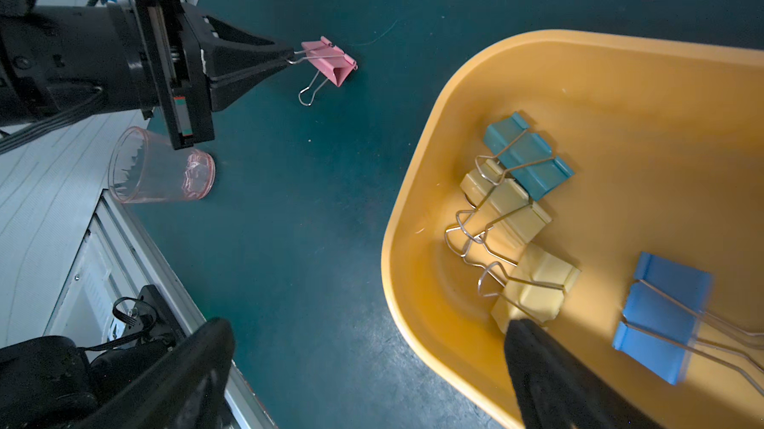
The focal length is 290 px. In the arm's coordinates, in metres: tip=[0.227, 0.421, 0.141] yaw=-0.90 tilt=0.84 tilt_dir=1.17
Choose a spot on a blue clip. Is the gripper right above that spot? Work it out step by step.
Blue clip: at (543, 176)
Spot straight below the gripper: (437, 297)
Offset right in the picture ≈ 0.067 m
Offset up in the picture ≈ 0.068 m
Picture right, in the arm's axes = (cos(yaw), sin(yaw)) = (cos(-0.90), sin(-0.90)) = (0.622, -0.783)
Picture up, in the arm's axes = (-sin(yaw), cos(yaw)) = (0.783, 0.622)
Move = offset right · picture right + offset up · picture up = 0.067 · (0.622, -0.783) + 0.068 · (0.783, 0.622) = (0.095, -0.010) m
New position = tip + move = (0.227, 0.421) + (0.095, -0.010) = (0.322, 0.411) m
Distance to move = √(0.095² + (-0.010)²) = 0.096 m
Lined up (within 0.02 m)? 0.096 ≥ 0.02, so no
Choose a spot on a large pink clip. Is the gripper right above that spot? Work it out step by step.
Large pink clip: at (327, 57)
Spot straight below the gripper: (437, 297)
Offset right in the picture ≈ -0.093 m
Offset up in the picture ≈ 0.192 m
Picture right, in the arm's axes = (cos(yaw), sin(yaw)) = (cos(-0.90), sin(-0.90)) = (0.622, -0.783)
Picture up, in the arm's axes = (-sin(yaw), cos(yaw)) = (0.783, 0.622)
Move = offset right · picture right + offset up · picture up = -0.093 · (0.622, -0.783) + 0.192 · (0.783, 0.622) = (0.092, 0.192) m
New position = tip + move = (0.227, 0.421) + (0.092, 0.192) = (0.319, 0.613) m
Distance to move = √(0.092² + 0.192²) = 0.213 m
Lined up (within 0.02 m)? 0.213 ≥ 0.02, so no
